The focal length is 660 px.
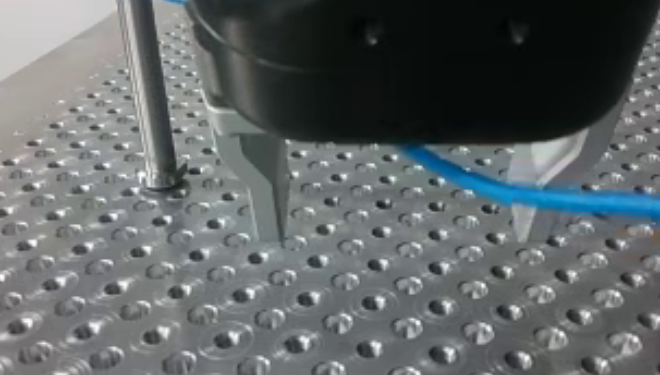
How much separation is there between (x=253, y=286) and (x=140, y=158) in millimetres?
110

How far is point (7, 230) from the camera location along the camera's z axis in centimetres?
24.3

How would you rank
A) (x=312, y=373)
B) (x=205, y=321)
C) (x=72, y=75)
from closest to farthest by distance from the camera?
1. (x=312, y=373)
2. (x=205, y=321)
3. (x=72, y=75)

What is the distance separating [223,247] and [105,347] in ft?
0.180

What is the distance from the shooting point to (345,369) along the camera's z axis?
0.574 feet

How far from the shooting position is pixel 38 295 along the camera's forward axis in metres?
0.206

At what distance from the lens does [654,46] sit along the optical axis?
16.65 inches

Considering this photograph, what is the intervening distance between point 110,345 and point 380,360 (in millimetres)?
75

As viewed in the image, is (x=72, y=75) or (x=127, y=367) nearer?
(x=127, y=367)

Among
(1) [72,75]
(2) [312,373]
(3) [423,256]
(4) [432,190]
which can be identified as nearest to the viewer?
(2) [312,373]

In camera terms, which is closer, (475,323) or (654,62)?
(475,323)

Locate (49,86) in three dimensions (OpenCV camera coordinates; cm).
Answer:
(-15.4, -5.6, 37.2)

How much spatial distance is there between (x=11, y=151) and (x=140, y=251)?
0.108 metres

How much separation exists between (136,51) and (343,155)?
0.096 m

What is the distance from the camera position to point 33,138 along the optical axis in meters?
0.310

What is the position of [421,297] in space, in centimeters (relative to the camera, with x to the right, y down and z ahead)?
(2.8, 3.4, 20.1)

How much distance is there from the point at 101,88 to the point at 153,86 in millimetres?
135

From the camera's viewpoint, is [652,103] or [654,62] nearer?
[652,103]

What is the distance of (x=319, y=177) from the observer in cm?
27.1

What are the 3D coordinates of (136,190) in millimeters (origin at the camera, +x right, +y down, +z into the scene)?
(-77, 1, 265)

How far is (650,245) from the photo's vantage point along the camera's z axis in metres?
0.222

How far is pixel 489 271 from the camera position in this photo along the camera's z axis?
0.695 ft

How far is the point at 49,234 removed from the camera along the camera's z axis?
0.237m
